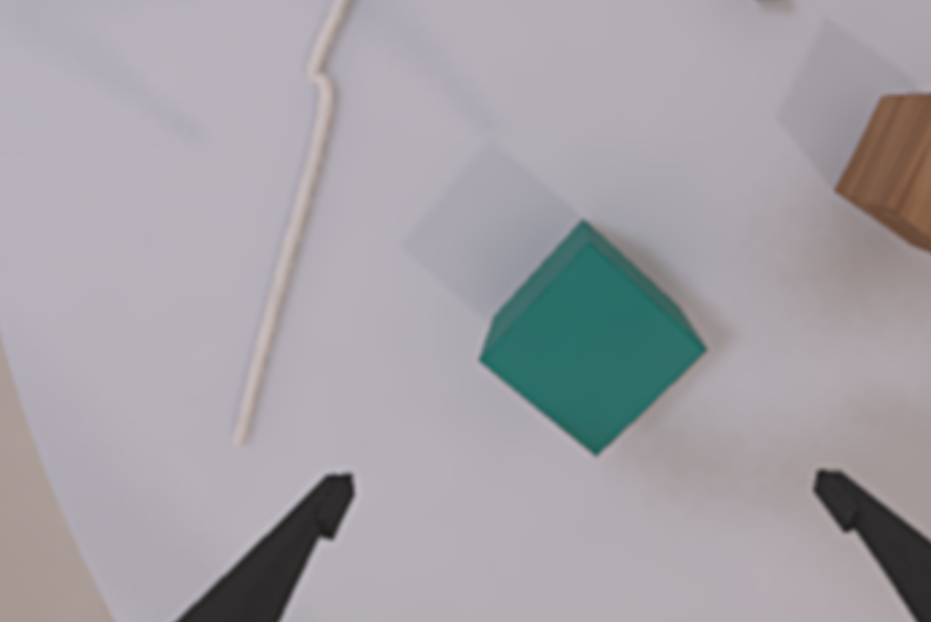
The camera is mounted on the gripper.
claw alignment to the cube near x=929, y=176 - Right by 10 cm, then up by 6 cm
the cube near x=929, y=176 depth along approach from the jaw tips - 6 cm
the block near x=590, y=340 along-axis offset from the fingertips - 6 cm
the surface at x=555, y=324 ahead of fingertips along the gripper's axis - 6 cm
